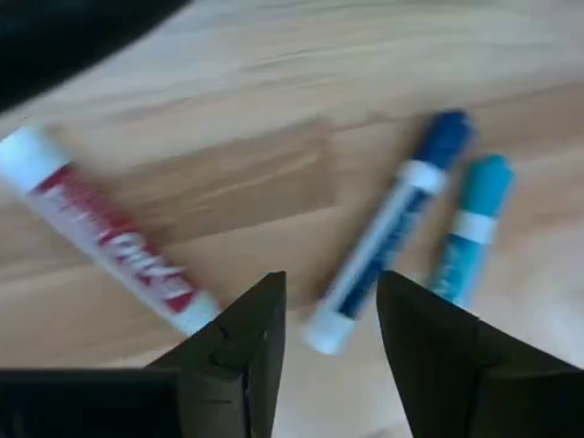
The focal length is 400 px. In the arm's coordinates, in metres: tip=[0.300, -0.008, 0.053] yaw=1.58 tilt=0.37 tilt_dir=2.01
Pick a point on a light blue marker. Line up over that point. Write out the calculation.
Light blue marker: at (467, 225)
Where the gripper would land: (272, 238)
Offset right in the picture ≈ 0.092 m
Offset up in the picture ≈ 0.001 m
Picture right, in the arm's axes = (cos(yaw), sin(yaw)) = (cos(1.58), sin(1.58)) = (-0.009, 1.000)
Picture up, in the arm's axes = (-sin(yaw), cos(yaw)) = (-1.000, -0.009)
Move = offset right × picture right + offset up × picture up = 0.092 × (-0.009, 1.000) + 0.001 × (-1.000, -0.009) = (-0.002, 0.092) m
Goal = tip + move = (0.300, -0.008) + (-0.002, 0.092) = (0.298, 0.084) m
Length of the move = √((-0.002)² + 0.092²) = 0.092 m
Lined up already (within 0.02 m)? 0.092 ≥ 0.02, so no
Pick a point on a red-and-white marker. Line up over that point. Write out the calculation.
Red-and-white marker: at (102, 237)
Where the gripper would land: (272, 238)
Offset right in the picture ≈ -0.065 m
Offset up in the picture ≈ 0.009 m
Picture right, in the arm's axes = (cos(yaw), sin(yaw)) = (cos(1.58), sin(1.58)) = (-0.009, 1.000)
Picture up, in the arm's axes = (-sin(yaw), cos(yaw)) = (-1.000, -0.009)
Move = offset right × picture right + offset up × picture up = -0.065 × (-0.009, 1.000) + 0.009 × (-1.000, -0.009) = (-0.008, -0.065) m
Goal = tip + move = (0.300, -0.008) + (-0.008, -0.065) = (0.292, -0.073) m
Length of the move = √((-0.008)² + (-0.065)²) = 0.065 m
Lined up already (within 0.02 m)? 0.065 ≥ 0.02, so no
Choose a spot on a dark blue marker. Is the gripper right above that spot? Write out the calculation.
Dark blue marker: at (387, 231)
Where the gripper would land: (272, 238)
Offset right in the picture ≈ 0.047 m
Offset up in the picture ≈ 0.003 m
Picture right, in the arm's axes = (cos(yaw), sin(yaw)) = (cos(1.58), sin(1.58)) = (-0.009, 1.000)
Picture up, in the arm's axes = (-sin(yaw), cos(yaw)) = (-1.000, -0.009)
Move = offset right × picture right + offset up × picture up = 0.047 × (-0.009, 1.000) + 0.003 × (-1.000, -0.009) = (-0.003, 0.047) m
Goal = tip + move = (0.300, -0.008) + (-0.003, 0.047) = (0.297, 0.039) m
Length of the move = √((-0.003)² + 0.047²) = 0.047 m
Lined up (within 0.02 m)? 0.047 ≥ 0.02, so no
